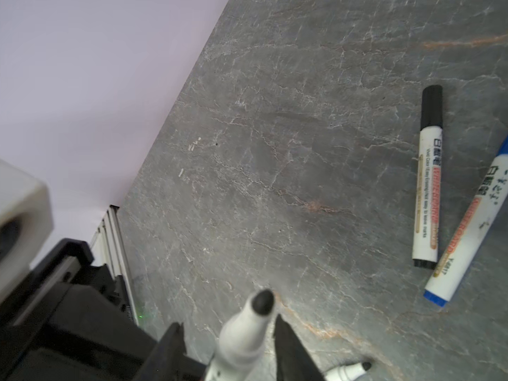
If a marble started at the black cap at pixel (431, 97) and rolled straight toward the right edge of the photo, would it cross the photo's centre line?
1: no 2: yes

1

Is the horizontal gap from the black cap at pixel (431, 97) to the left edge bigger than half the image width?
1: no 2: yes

2

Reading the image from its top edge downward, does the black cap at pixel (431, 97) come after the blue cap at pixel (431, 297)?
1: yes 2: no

2

